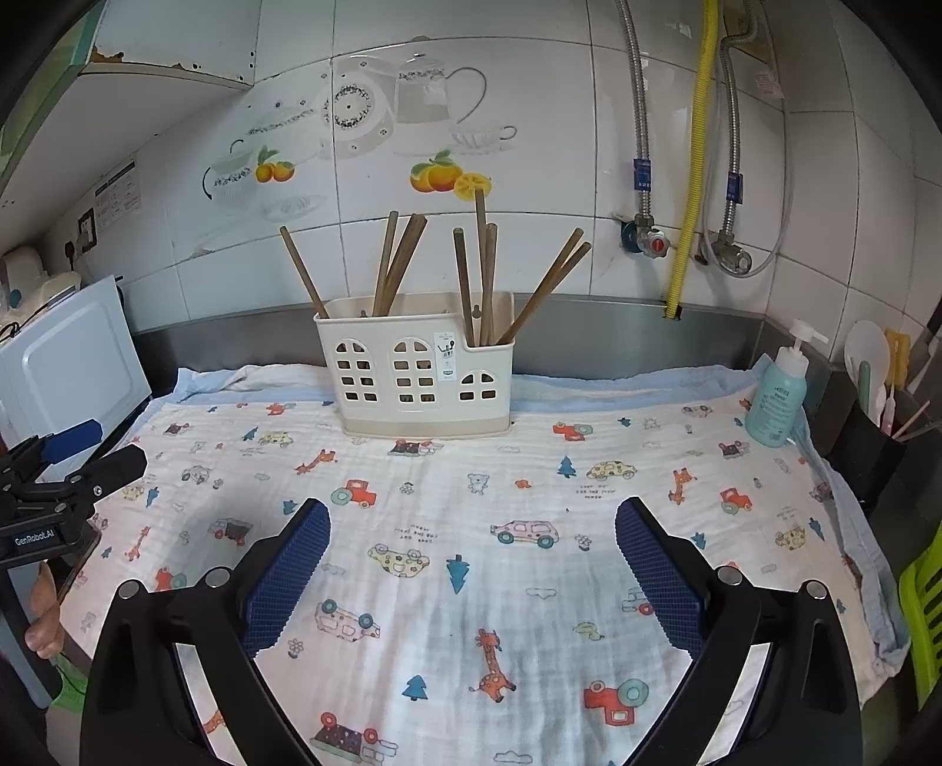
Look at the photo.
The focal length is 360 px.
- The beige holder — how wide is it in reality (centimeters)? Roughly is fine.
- About 19 cm
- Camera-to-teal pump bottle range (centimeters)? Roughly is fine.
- About 32 cm
